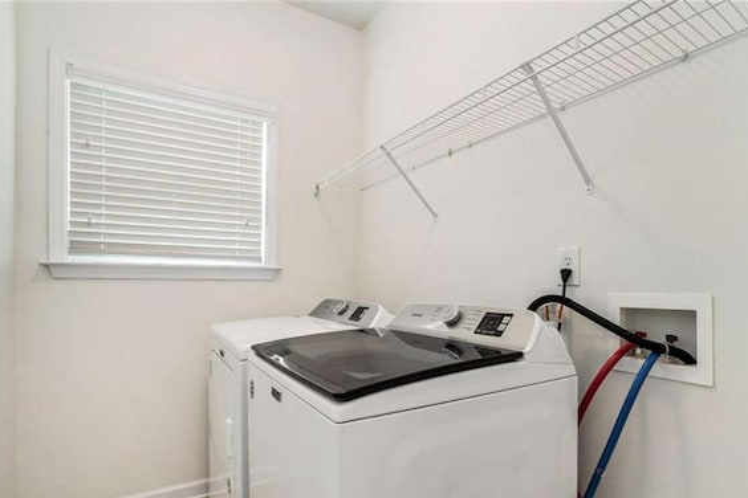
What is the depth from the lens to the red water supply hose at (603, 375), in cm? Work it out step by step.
Edge pixels: (633, 344), (578, 420)
Real size across the line of sight ~ 26.8 cm
Size in pixels = sqrt((633 - 578)**2 + (420 - 344)**2) = 94 px
Focal length ~ 390 px
Distance = focal length * real size / size in pixels = 390 * 26.8 / 94 = 111.2 cm
